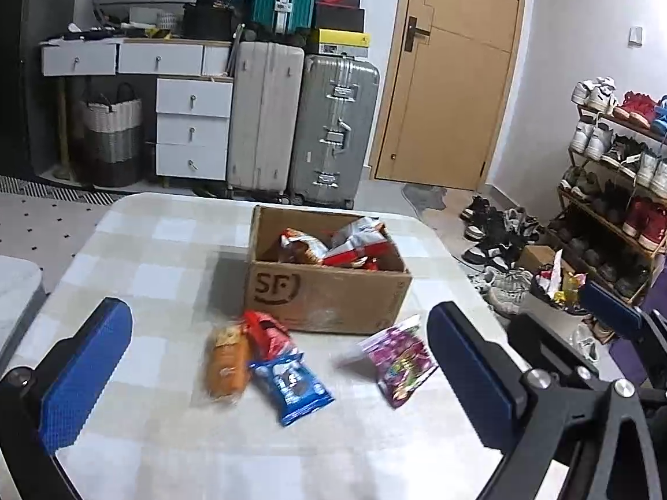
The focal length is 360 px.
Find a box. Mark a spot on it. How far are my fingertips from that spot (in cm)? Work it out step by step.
Where the fingertips would meet: pixel (283, 292), depth ≈ 13.1 cm
Box: pixel (310, 296), depth ≈ 44.4 cm
Forward = object depth − fingertip depth = 44.4 − 13.1 = 31.3 cm
Right of the fingertips ≈ 3.4 cm
Down from the fingertips ≈ 9.0 cm
Total distance = √(forward² + right² + down²) = √(31.3² + 3.4² + 9.0²) = 32.7 cm
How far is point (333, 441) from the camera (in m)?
0.32
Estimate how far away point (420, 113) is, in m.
2.24
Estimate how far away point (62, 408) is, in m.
0.06
